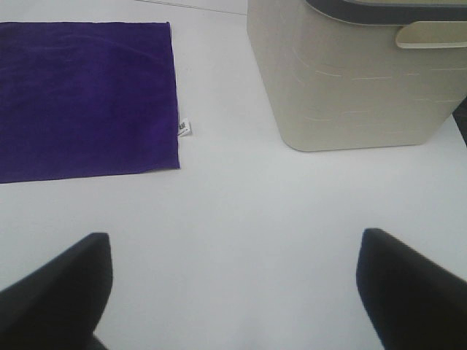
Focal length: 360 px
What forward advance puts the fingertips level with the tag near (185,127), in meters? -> The approach-axis offset between the TCP and the tag near (185,127) is 0.359 meters.
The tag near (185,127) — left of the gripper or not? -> Yes
